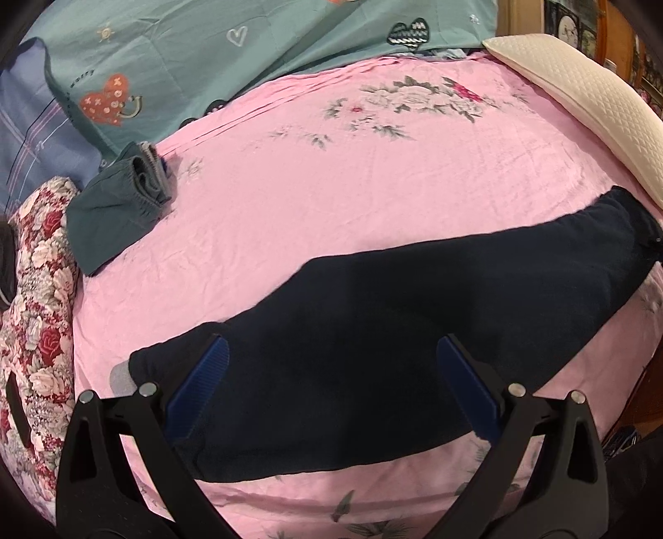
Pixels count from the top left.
What's the camera's distance to the spot at 357,441? Answer in a sentence.
Answer:
From the lens, the spot at 357,441 is about 15.6 centimetres away.
How far into the scene is the spot at 466,186, counting from the camera? Answer in a sentence.
Answer:
In camera coordinates, the spot at 466,186 has a depth of 26.9 centimetres.
what depth is the dark pants at 414,307 at
Answer in a sentence. It may not be in the frame, in which case answer "null".
Answer:
In this image, the depth of the dark pants at 414,307 is roughly 19.1 centimetres.
By what amount is the pink sheet at 331,174 deeper than the spot at 391,367? Answer in a sentence. It may not be in the frame, in which case answer "null".
Answer:
The pink sheet at 331,174 is more remote from the camera than the spot at 391,367 by 14.3 centimetres.
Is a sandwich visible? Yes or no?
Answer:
no
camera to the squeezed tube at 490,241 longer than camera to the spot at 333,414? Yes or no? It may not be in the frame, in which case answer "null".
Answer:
null
